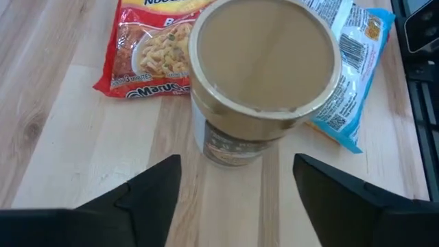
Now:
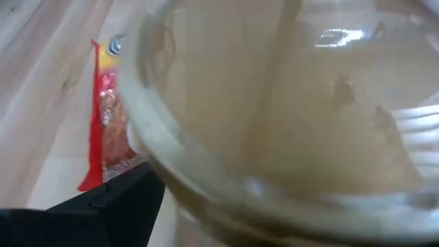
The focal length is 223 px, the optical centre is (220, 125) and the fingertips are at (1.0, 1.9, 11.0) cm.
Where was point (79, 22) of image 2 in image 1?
out of view
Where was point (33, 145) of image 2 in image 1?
[60, 54]
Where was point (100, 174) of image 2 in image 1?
[109, 81]
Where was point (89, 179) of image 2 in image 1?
[102, 82]
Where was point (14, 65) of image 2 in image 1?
out of view
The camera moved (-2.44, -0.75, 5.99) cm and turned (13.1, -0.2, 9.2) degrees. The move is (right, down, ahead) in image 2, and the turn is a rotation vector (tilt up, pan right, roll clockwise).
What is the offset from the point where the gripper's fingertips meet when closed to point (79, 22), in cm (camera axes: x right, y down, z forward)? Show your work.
In image 1: out of view, so can't triangulate
Estimated depth ≈ 22.9 cm
Right of the camera ≈ -14.7 cm
Down from the camera ≈ -10.7 cm
Offset = (right, down, depth) - fingertips = (-14.7, -10.7, 22.9) - (1.0, 1.9, 11.0) = (-15.7, -12.6, 11.9) cm
If I closed now, would that point be between the fingertips? no
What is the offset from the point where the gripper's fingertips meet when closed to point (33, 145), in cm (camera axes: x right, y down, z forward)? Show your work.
In image 1: (60, 54)
Lens distortion: small
With the camera's turn undone = (60, 54) rotated by (-13.1, 0.2, -9.2) degrees = (61, 132)
Shift in x = 61 - 33 = 28 px
Pixels from centre = 61 - 220 = -159 px
Depth = (focal length · move right - pixels from centre · move ahead) / shift = (223 · (-2.44) - (-159) · 5.99) / 28 = (-544.12 - (-952.41)) / 28 = 408.29 / 28 = 14.6 cm
Right of the camera ≈ -12.4 cm
Down from the camera ≈ 1.3 cm
Offset = (right, down, depth) - fingertips = (-12.4, 1.3, 14.6) - (1.0, 1.9, 11.0) = (-13.4, -0.6, 3.6) cm
If I closed now, would that point be between the fingertips? no
